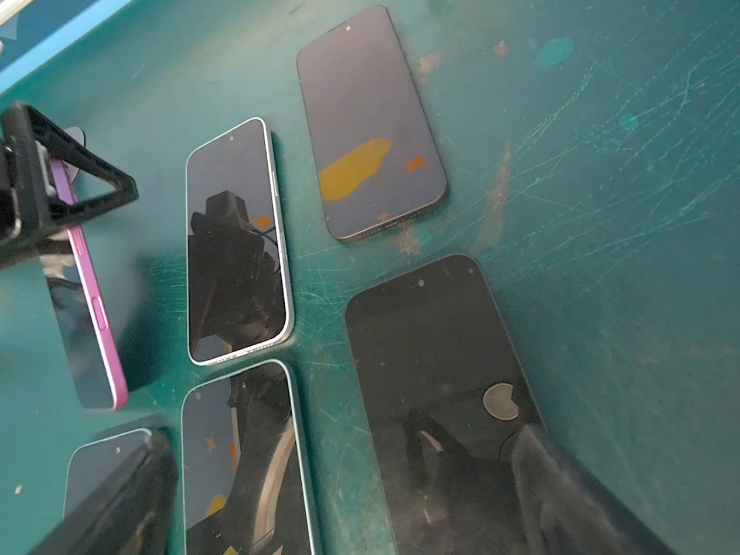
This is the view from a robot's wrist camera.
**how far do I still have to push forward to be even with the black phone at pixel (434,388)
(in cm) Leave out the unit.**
6.1

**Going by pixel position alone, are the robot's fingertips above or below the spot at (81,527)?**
above

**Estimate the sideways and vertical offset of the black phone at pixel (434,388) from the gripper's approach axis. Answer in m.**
0.044 right and 0.048 down

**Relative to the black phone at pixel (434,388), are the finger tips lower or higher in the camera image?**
lower

